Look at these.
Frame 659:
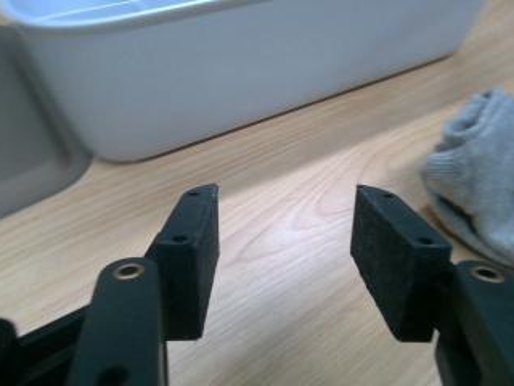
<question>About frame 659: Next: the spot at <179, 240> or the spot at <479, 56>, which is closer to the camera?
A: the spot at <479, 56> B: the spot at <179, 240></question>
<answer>B</answer>
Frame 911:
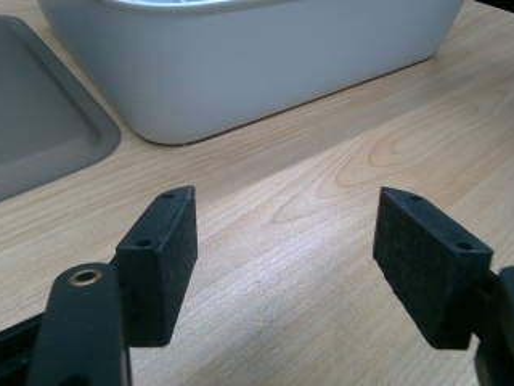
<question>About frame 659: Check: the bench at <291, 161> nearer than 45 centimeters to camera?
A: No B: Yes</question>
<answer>B</answer>
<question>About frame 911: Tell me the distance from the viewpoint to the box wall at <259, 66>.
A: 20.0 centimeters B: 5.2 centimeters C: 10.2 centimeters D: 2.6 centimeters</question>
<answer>A</answer>
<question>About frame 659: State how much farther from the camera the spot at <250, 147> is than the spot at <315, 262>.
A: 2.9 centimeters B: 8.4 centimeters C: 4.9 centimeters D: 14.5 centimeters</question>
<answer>C</answer>
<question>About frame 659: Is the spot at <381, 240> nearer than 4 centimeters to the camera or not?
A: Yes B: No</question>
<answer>B</answer>
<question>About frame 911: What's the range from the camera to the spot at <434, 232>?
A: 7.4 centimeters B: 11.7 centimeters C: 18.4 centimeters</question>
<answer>A</answer>
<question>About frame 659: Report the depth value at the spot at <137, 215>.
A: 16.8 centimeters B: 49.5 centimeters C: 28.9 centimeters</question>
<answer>A</answer>
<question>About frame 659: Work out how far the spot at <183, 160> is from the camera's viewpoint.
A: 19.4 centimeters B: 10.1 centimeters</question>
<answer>A</answer>
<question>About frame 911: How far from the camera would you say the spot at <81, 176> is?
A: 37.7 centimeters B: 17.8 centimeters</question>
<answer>B</answer>
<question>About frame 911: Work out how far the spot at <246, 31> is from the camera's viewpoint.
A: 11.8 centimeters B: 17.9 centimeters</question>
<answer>B</answer>
